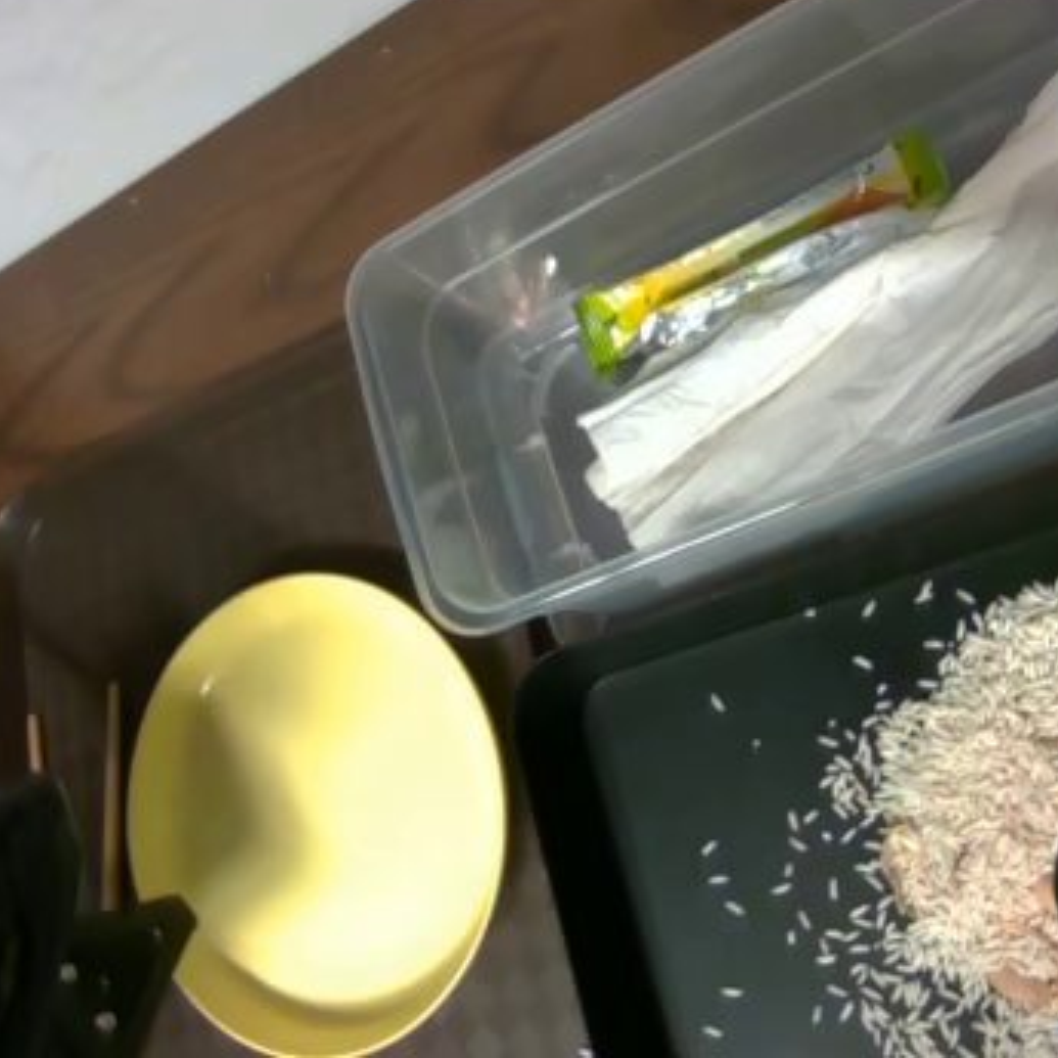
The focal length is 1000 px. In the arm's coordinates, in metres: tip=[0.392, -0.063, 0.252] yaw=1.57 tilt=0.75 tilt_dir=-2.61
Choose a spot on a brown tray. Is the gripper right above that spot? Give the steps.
Brown tray: pixel (234, 495)
Going straight down, the gripper lands at: (899, 756)
Error right in the picture: about -0.286 m
Error up in the picture: about 0.109 m
Picture right, in the arm's axes = (cos(yaw), sin(yaw)) = (cos(1.57), sin(1.57)) = (0.001, 1.000)
Picture up, in the arm's axes = (-sin(yaw), cos(yaw)) = (-1.000, 0.001)
Move = error right * picture right + error up * picture up = -0.286 * (0.001, 1.000) + 0.109 * (-1.000, 0.001) = (-0.109, -0.286) m
Goal = tip + move = (0.392, -0.063) + (-0.109, -0.286) = (0.283, -0.349) m
Distance to move = sqrt((-0.109)^2 + (-0.286)^2) = 0.306 m
Lined up (within 0.02 m)? 0.306 >= 0.02, so no
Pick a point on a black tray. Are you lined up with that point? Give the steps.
Black tray: pixel (621, 722)
Going straight down, the gripper lands at: (899, 756)
Error right in the picture: about -0.097 m
Error up in the picture: about 0.009 m
Picture right, in the arm's axes = (cos(yaw), sin(yaw)) = (cos(1.57), sin(1.57)) = (0.001, 1.000)
Picture up, in the arm's axes = (-sin(yaw), cos(yaw)) = (-1.000, 0.001)
Move = error right * picture right + error up * picture up = -0.097 * (0.001, 1.000) + 0.009 * (-1.000, 0.001) = (-0.009, -0.097) m
Goal = tip + move = (0.392, -0.063) + (-0.009, -0.097) = (0.383, -0.160) m
Distance to move = sqrt((-0.009)^2 + (-0.097)^2) = 0.097 m
Lined up (within 0.02 m)? 0.097 >= 0.02, so no
